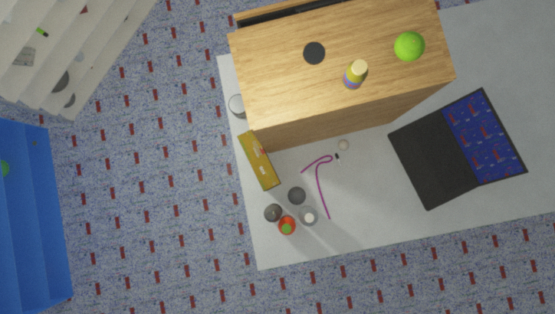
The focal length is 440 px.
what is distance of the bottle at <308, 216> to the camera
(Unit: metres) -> 1.42
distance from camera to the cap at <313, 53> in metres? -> 0.99
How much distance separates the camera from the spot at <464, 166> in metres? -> 1.60
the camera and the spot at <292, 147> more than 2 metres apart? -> nope
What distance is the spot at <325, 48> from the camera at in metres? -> 1.00
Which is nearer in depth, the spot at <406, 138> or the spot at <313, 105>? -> spot at <313, 105>
